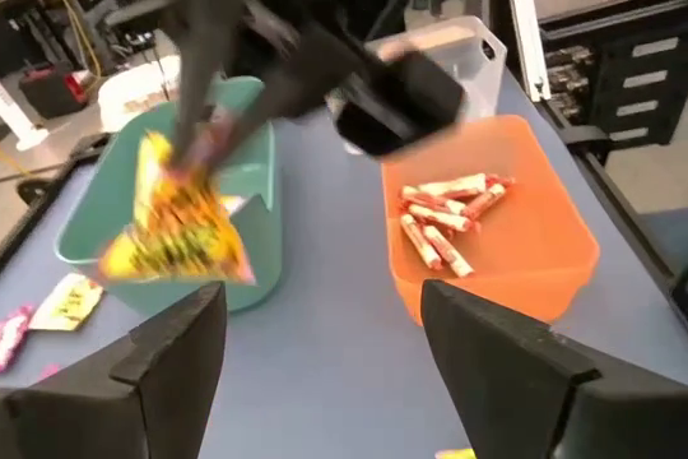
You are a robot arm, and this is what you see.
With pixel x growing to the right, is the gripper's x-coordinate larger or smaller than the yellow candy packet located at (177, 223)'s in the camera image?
larger
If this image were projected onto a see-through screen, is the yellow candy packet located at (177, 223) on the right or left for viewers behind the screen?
right
